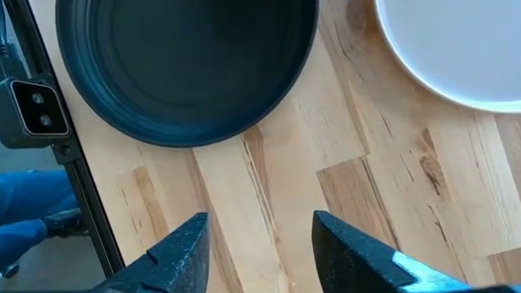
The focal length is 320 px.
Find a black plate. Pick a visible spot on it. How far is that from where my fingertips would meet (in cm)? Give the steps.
Where the fingertips would meet: pixel (263, 225), depth: about 10.9 cm
Black plate: pixel (183, 59), depth: about 25.6 cm
Ahead = object depth - fingertip depth = 25.6 - 10.9 = 14.7 cm
Right of the fingertips: about -5.0 cm
Down from the fingertips: about -10.7 cm
Distance = sqrt(ahead^2 + right^2 + down^2) = sqrt(14.7^2 + (-5.0)^2 + (-10.7)^2) = 18.9 cm
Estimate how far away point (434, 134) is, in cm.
23.8
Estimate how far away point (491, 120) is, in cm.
23.1
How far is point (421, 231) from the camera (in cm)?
24.5
